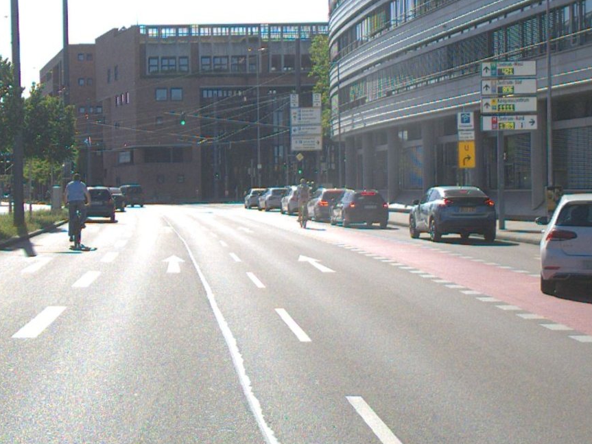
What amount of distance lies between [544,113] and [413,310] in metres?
30.2

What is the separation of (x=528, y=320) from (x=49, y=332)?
5524 mm

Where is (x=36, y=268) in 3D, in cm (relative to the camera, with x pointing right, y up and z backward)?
(-480, -83, -2020)

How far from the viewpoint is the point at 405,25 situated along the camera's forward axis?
55365 millimetres

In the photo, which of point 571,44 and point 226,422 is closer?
point 226,422

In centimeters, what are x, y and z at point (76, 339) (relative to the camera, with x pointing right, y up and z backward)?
(-228, -116, -1141)

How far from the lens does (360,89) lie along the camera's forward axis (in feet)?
213

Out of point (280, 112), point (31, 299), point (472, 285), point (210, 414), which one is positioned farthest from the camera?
point (280, 112)

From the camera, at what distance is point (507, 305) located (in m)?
14.7

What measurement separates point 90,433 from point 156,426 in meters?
0.45

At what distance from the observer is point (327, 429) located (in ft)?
24.0

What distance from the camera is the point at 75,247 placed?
27.1 m

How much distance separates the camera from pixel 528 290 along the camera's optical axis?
54.6 feet

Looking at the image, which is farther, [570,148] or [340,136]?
[340,136]

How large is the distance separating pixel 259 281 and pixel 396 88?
40.4 meters

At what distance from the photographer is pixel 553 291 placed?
1656cm

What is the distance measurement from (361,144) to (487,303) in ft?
212

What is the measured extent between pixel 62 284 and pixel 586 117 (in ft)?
88.9

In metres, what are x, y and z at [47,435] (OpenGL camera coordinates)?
(-1.57, -1.29, -6.96)

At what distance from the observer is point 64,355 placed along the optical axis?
33.3 feet

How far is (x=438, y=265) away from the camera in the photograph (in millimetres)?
21295

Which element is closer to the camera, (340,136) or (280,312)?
(280,312)

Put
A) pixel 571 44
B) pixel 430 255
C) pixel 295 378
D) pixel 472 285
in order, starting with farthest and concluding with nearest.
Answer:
pixel 571 44
pixel 430 255
pixel 472 285
pixel 295 378
